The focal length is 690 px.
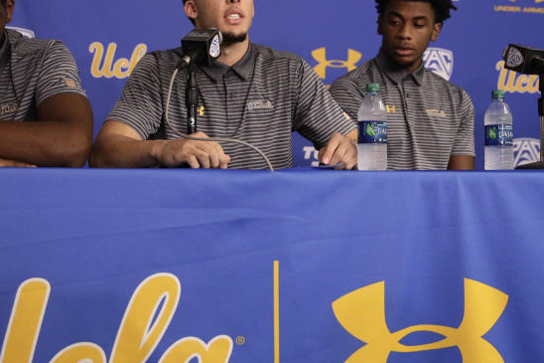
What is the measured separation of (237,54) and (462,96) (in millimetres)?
999

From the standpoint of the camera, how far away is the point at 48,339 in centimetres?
111

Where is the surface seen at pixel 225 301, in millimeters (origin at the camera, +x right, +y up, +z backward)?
(-78, -203, -1174)

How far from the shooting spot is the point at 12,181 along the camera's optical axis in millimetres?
1108

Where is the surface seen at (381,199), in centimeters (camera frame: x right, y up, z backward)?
(20, -3, -125)

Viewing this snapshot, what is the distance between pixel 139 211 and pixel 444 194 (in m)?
0.55

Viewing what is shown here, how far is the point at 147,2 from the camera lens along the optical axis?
116 inches

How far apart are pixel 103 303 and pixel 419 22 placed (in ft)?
5.90

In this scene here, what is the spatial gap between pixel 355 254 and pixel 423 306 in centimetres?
16

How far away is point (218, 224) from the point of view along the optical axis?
1.18m

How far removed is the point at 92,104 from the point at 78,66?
17cm

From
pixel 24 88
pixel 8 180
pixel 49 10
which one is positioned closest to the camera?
pixel 8 180

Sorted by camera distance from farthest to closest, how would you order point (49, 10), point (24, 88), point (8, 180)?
point (49, 10) > point (24, 88) > point (8, 180)

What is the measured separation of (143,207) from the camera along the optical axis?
3.79 ft

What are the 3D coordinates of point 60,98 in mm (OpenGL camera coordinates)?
(-532, 207, -1715)

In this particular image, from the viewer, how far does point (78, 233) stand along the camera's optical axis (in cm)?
113

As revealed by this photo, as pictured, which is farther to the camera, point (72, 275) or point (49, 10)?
point (49, 10)

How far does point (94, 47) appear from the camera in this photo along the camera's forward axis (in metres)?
2.89

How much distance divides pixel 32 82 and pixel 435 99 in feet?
4.81

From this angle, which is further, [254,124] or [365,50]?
[365,50]

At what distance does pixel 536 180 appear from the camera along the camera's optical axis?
1312 mm

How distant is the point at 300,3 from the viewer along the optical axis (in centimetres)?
311

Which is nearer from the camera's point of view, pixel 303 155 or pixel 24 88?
pixel 24 88
